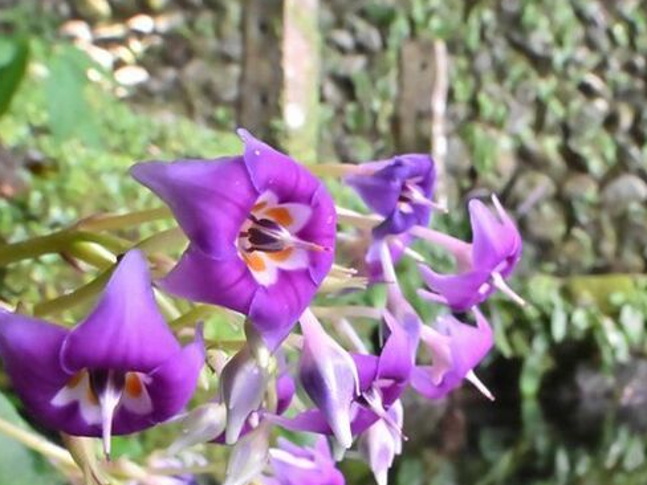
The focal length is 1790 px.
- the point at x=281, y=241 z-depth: 22.9 cm
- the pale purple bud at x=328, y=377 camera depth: 23.8 cm
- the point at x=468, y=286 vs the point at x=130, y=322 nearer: The point at x=130, y=322
